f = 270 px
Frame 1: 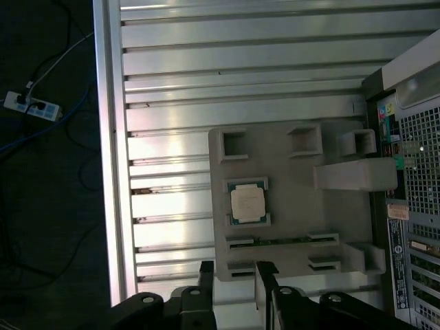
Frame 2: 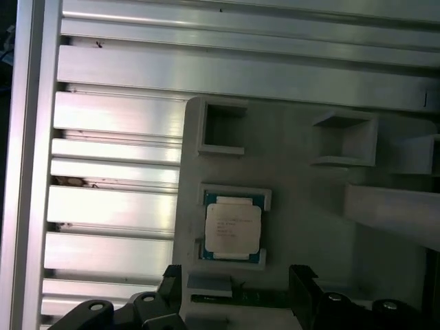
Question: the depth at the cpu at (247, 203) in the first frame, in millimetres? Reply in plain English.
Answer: Looks like 353 millimetres.

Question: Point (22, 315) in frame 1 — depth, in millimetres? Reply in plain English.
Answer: I'd say 1144 millimetres.

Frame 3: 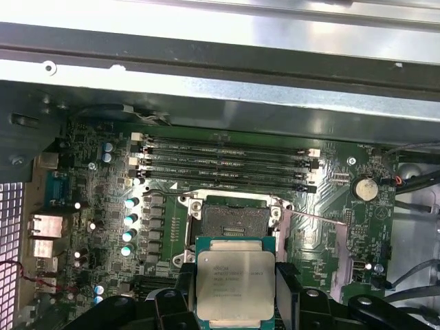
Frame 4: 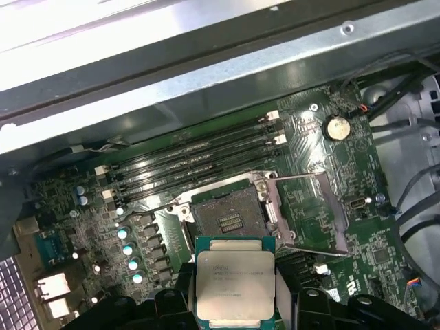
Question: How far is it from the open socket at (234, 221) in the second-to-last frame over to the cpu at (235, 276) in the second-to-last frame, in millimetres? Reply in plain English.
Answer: It comes to 93 millimetres.

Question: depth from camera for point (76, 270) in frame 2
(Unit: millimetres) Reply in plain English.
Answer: I'd estimate 231 millimetres.

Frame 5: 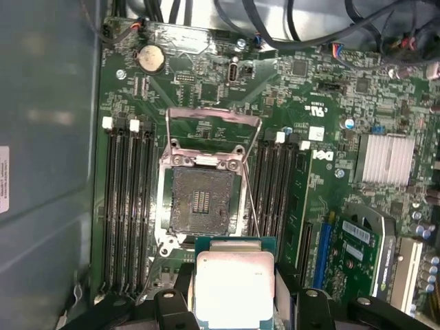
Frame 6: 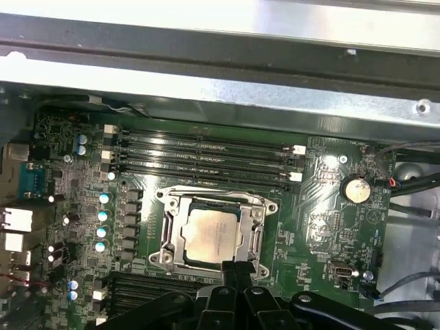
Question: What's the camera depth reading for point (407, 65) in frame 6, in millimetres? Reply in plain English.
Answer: About 74 millimetres.

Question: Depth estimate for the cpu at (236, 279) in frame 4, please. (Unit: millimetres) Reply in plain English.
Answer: Close to 150 millimetres.

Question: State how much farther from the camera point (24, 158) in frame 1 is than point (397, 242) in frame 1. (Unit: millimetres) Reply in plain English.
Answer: 795 millimetres farther.

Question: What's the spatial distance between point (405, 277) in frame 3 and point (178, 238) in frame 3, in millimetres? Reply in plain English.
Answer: The distance is about 218 millimetres.

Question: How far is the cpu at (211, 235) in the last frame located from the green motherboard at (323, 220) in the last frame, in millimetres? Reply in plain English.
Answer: About 95 millimetres apart.

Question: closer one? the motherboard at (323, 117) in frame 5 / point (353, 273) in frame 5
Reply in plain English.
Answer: That would be point (353, 273) in frame 5.

